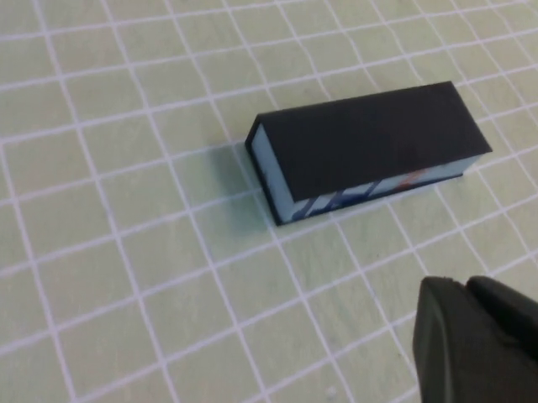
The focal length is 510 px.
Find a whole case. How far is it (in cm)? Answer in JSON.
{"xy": [366, 151], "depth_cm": 34.3}
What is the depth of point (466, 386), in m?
0.075
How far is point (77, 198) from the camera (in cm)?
34.0
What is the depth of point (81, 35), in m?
0.400
